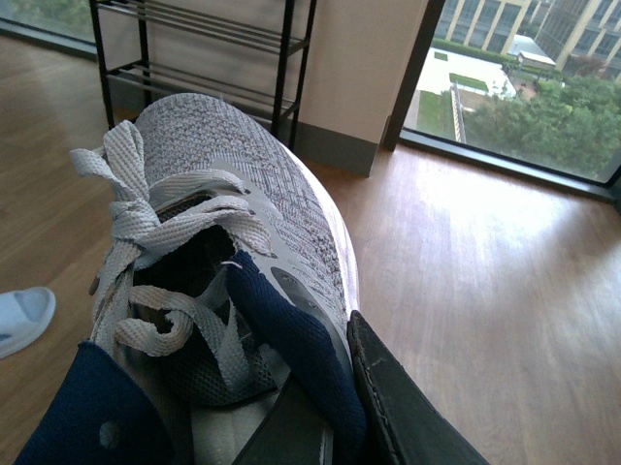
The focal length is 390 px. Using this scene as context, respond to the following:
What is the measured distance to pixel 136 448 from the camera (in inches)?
3.54

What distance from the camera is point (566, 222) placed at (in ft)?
4.345

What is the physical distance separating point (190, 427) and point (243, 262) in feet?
0.171

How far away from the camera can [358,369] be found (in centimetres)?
7.5

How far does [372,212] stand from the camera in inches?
43.47

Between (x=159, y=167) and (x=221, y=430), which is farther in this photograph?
(x=159, y=167)

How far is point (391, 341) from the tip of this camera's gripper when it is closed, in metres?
0.683

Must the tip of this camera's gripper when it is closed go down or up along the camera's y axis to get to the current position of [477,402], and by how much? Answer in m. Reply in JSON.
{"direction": "down", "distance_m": 0.269}

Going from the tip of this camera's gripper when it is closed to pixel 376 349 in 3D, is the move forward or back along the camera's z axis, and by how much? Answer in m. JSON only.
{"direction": "back", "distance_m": 0.020}

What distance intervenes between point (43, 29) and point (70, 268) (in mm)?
1616

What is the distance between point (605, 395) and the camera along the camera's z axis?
2.424 feet

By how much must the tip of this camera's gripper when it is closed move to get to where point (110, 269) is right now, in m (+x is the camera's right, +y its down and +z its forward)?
(-0.063, -0.013, 0.006)

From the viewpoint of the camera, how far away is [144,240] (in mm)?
106

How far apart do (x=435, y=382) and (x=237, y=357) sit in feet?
2.217

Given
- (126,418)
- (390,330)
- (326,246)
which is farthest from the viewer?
(390,330)

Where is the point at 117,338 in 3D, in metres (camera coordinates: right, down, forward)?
(-0.050, 0.026, 0.100)

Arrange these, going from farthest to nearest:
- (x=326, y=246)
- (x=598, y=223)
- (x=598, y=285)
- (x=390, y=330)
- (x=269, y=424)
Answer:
(x=598, y=223) → (x=598, y=285) → (x=390, y=330) → (x=326, y=246) → (x=269, y=424)

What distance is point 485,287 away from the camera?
3.057 ft

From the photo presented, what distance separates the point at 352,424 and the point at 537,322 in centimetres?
96.1

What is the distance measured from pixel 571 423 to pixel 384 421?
81.7 centimetres

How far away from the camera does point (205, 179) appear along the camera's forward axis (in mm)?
125

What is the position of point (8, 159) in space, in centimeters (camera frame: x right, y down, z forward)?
(-77.3, -19.9, 97.8)

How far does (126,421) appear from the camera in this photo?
3.50 inches

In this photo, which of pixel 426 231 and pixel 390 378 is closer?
pixel 390 378

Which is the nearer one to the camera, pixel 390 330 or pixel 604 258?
pixel 390 330

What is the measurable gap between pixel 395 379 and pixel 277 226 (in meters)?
0.064

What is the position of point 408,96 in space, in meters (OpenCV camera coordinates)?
(0.347, -0.499, 1.363)
